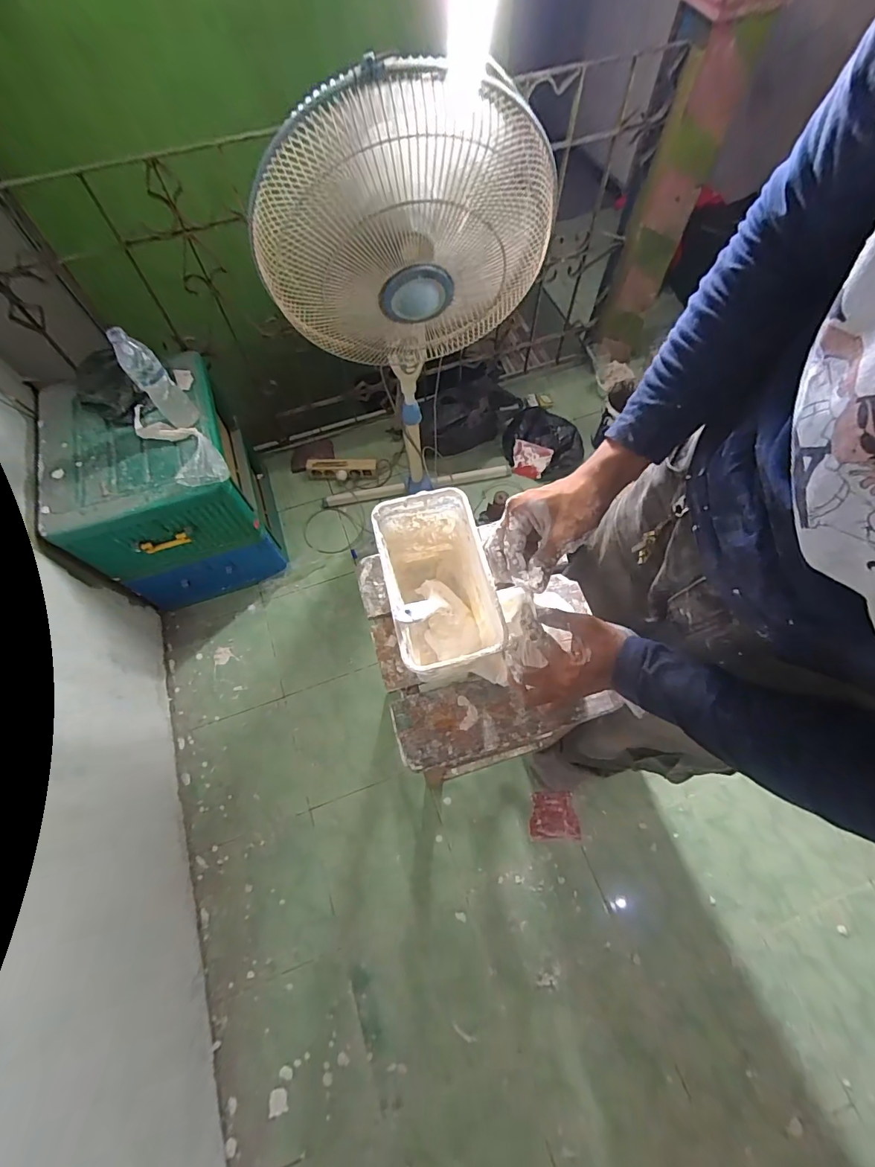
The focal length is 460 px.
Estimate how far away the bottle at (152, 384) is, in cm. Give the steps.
Opposite edges: (111, 327), (190, 427)
Real span ~ 26.1 cm
Apparent span = sqrt((190 - 111)**2 + (427 - 327)**2) = 127 px
Depth = focal length * real span / apparent span = 460 * 26.1 / 127 = 94.5 cm
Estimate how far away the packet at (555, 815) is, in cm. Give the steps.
Opposite edges: (529, 823), (579, 823)
Real span ~ 12.5 cm
Apparent span = 579 - 529 = 50 px
Depth = focal length * real span / apparent span = 460 * 12.5 / 50 = 115.0 cm
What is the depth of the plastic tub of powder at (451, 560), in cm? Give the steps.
Opposite edges: (419, 492), (462, 679)
Real span ~ 22.9 cm
Apparent span = sqrt((462 - 419)**2 + (679 - 492)**2) = 192 px
Depth = focal length * real span / apparent span = 460 * 22.9 / 192 = 54.9 cm
